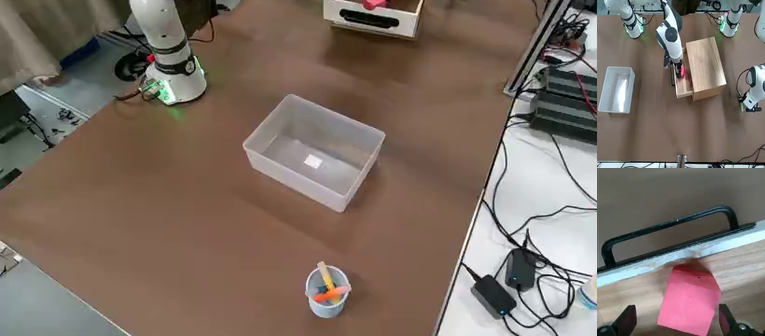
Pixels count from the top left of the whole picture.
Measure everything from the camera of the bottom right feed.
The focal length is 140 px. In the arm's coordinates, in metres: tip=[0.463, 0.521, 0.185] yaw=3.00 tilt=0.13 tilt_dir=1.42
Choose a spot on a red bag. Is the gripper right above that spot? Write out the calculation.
Red bag: pixel (689, 304)
Going straight down, the gripper lands at: (678, 305)
Error right in the picture: about 0.012 m
Error up in the picture: about 0.003 m
Picture right, in the arm's axes = (cos(yaw), sin(yaw)) = (cos(3.00), sin(3.00)) = (-0.990, 0.141)
Picture up, in the arm's axes = (-sin(yaw), cos(yaw)) = (-0.141, -0.990)
Move = error right * picture right + error up * picture up = 0.012 * (-0.990, 0.141) + 0.003 * (-0.141, -0.990) = (-0.012, -0.001) m
New position = tip + move = (0.463, 0.521) + (-0.012, -0.001) = (0.451, 0.520) m
Length of the move = sqrt((-0.012)^2 + (-0.001)^2) = 0.012 m
Lined up (within 0.02 m)? 0.012 < 0.02, so yes
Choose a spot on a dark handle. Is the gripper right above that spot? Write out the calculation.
Dark handle: pixel (667, 225)
Going straight down, the gripper lands at: (678, 305)
Error right in the picture: about -0.014 m
Error up in the picture: about 0.086 m
Picture right, in the arm's axes = (cos(yaw), sin(yaw)) = (cos(3.00), sin(3.00)) = (-0.990, 0.141)
Picture up, in the arm's axes = (-sin(yaw), cos(yaw)) = (-0.141, -0.990)
Move = error right * picture right + error up * picture up = -0.014 * (-0.990, 0.141) + 0.086 * (-0.141, -0.990) = (0.002, -0.087) m
New position = tip + move = (0.463, 0.521) + (0.002, -0.087) = (0.465, 0.434) m
Length of the move = sqrt(0.002^2 + (-0.087)^2) = 0.087 m
Lined up (within 0.02 m)? 0.087 >= 0.02, so no
